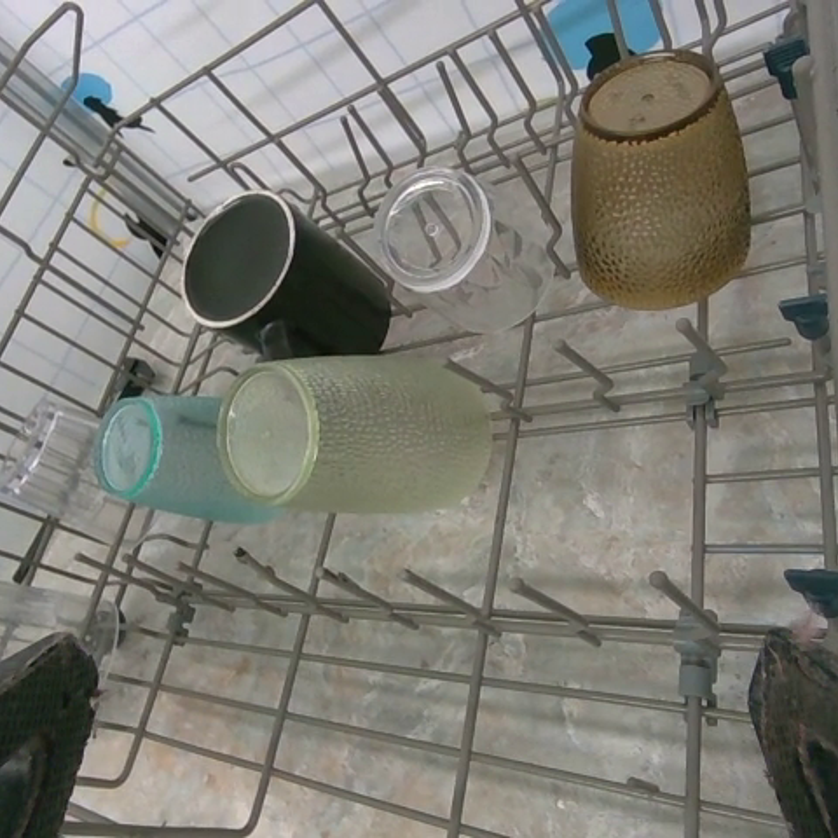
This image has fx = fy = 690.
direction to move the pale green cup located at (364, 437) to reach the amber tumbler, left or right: right
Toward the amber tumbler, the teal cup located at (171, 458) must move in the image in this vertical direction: up.
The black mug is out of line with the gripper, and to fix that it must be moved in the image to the right.
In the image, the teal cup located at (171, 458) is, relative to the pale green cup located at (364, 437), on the left.
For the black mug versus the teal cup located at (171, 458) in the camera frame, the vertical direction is up.
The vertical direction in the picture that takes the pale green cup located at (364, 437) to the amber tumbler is up.
